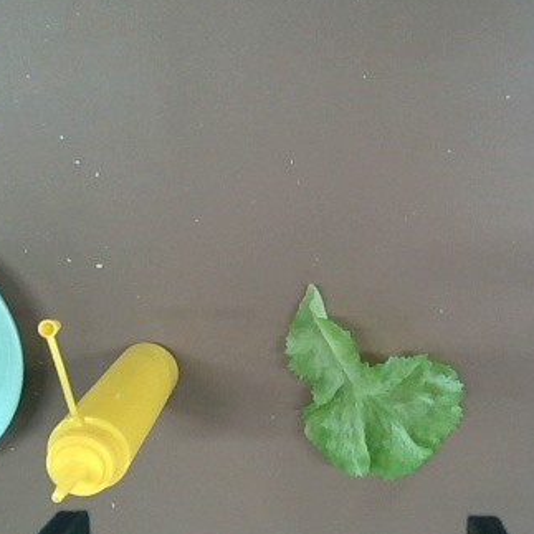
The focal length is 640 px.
Operator: The leaf at (379, 419) would vanish from the frame earliest under a pan in which direction, right or left?
Robot: Left.
Operator: A cursor meant for the yellow plastic squeeze bottle at (96, 442) was placed on the leaf at (379, 419) by mistake. Which direction, as seen in this photo, corrects it: left or right?
Robot: Left.
